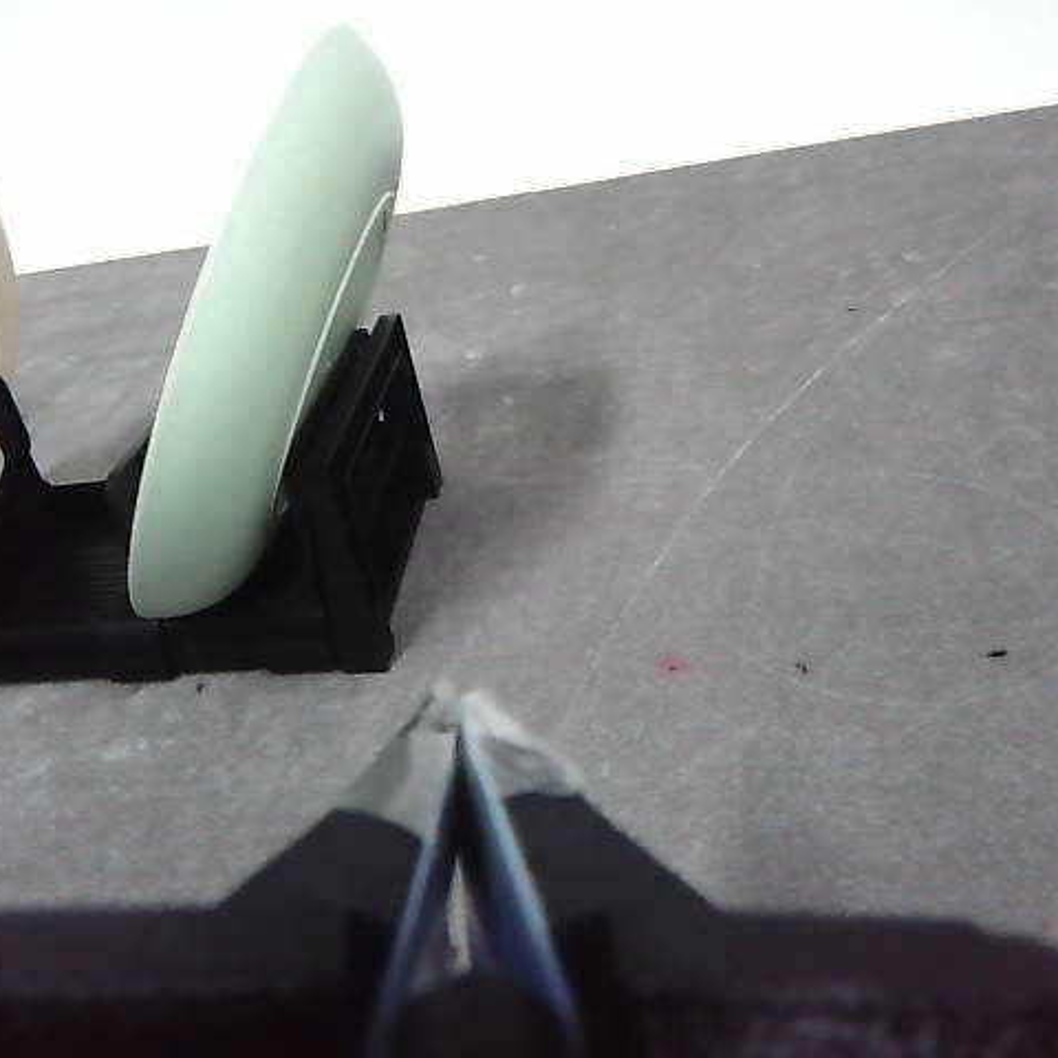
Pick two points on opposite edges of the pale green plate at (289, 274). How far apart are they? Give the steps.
True span ≈ 17.4 cm
Edges: (143, 616), (380, 65)
Span in pixels = √((380 - 143)² + (616 - 65)²) = 600 px
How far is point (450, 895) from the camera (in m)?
0.127
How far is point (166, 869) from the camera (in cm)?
27.9
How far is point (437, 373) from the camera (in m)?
0.514
